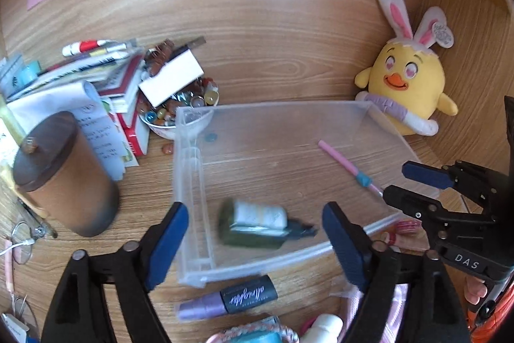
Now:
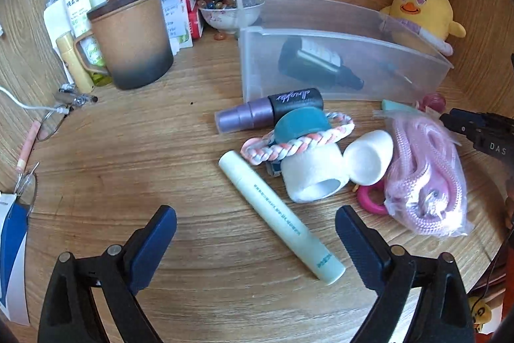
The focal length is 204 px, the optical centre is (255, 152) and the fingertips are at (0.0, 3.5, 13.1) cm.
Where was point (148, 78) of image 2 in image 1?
[100, 230]
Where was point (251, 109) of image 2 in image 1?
[205, 306]
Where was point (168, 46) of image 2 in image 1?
[111, 184]
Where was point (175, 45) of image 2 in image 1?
[119, 165]
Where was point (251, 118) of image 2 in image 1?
[206, 314]
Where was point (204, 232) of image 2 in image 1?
out of view
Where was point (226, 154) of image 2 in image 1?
out of view
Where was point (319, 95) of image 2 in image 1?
[270, 284]
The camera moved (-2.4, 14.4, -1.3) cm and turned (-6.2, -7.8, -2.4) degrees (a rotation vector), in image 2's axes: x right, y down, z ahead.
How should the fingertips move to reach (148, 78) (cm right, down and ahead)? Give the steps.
Match in image 1: (100, 230)
Lens distortion: too large to triangulate
Estimated depth ≈ 20.1 cm
Right of the camera ≈ -12.3 cm
Down from the camera ≈ -8.5 cm
Offset = (right, down, depth) - fingertips = (-12.3, -8.5, 20.1) - (0.0, 3.5, 13.1) = (-12.3, -12.0, 7.0) cm
Between the fingers? no
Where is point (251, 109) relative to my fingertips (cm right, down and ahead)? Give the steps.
Match in image 1: (205, 306)
Lens distortion: too large to triangulate
Estimated depth ≈ 15.7 cm
Right of the camera = (x - centre x) * depth / focal length = (251 - 255) * 15.7 / 204 = -0.3 cm
Down from the camera = (y - centre y) * depth / focal length = (109 - 152) * 15.7 / 204 = -3.3 cm
Offset = (right, down, depth) - fingertips = (-0.3, -3.3, 15.7) - (0.0, 3.5, 13.1) = (-0.3, -6.8, 2.6) cm
Between the fingers? no
